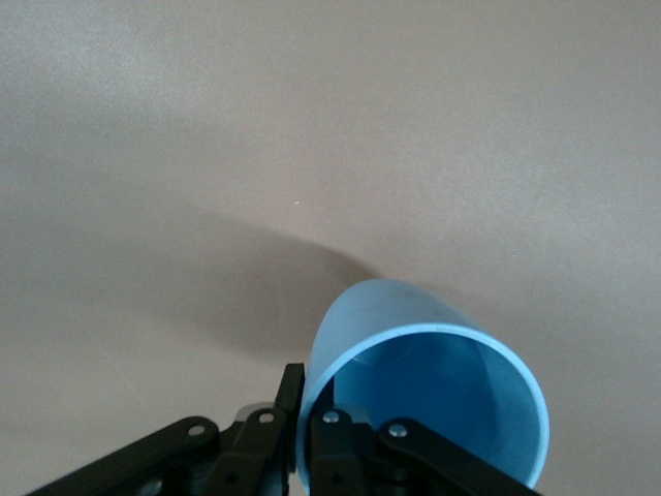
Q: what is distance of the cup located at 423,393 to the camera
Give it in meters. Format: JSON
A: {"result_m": 0.20}
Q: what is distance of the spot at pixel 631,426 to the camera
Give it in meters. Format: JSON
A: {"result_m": 0.25}
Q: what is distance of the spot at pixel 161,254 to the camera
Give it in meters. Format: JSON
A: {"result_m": 0.23}
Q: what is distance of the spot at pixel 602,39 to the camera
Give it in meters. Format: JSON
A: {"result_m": 0.21}
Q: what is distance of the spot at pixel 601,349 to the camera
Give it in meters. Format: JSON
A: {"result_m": 0.24}
